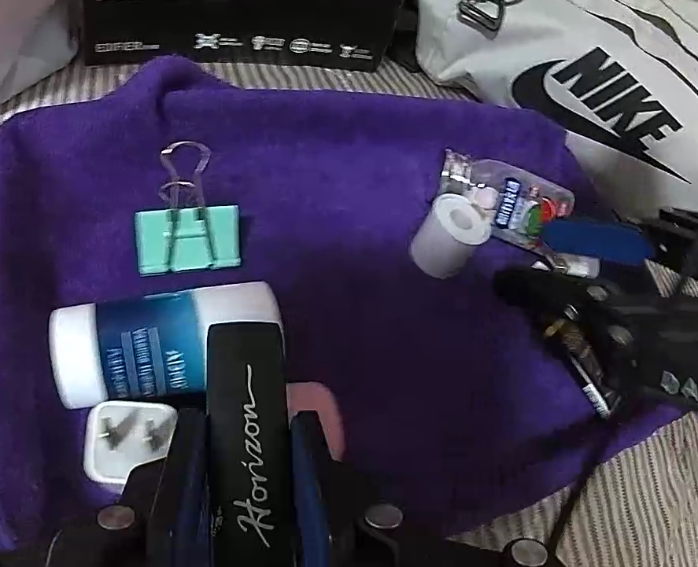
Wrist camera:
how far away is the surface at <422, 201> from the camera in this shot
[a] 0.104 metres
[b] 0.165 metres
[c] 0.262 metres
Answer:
c
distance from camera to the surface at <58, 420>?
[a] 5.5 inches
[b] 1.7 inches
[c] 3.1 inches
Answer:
a
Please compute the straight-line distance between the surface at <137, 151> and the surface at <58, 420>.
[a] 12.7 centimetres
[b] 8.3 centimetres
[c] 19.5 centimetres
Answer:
a
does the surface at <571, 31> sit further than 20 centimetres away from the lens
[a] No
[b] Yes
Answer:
b
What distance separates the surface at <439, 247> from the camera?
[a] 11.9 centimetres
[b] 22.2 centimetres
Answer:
b
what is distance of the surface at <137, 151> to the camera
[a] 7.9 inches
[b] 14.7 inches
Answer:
a
